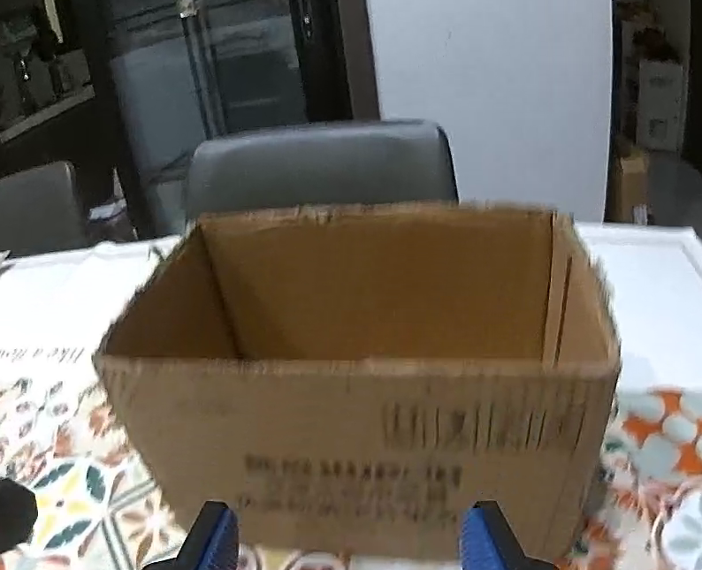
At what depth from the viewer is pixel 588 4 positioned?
1108 millimetres

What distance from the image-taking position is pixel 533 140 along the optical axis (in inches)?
51.86

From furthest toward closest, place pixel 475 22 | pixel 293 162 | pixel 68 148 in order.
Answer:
pixel 68 148
pixel 475 22
pixel 293 162

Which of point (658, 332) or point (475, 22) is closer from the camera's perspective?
point (658, 332)

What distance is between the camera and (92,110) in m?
2.43

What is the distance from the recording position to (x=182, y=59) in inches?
57.05

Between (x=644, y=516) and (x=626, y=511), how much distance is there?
0.041 ft

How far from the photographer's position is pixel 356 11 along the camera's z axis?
1.22 meters

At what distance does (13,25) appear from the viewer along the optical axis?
236.1 cm

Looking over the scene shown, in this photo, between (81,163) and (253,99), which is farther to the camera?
(81,163)

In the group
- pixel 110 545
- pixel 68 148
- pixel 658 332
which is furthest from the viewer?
pixel 68 148

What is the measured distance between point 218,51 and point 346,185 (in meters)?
0.97

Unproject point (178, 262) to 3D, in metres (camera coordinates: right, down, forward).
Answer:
(-0.105, -0.016, 0.321)

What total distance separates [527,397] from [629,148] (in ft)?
4.76

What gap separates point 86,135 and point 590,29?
2248mm

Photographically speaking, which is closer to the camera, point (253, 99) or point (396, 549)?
point (396, 549)

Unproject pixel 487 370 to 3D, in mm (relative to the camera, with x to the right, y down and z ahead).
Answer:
(50, 31, 193)

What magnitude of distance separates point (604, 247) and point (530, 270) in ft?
1.01

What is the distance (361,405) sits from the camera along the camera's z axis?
0.21 meters

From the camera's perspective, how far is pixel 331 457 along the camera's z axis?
0.23 metres

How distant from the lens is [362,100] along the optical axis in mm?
1344

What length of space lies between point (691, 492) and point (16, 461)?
526 millimetres

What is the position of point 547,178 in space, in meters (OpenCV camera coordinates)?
(0.515, -0.295, 1.364)
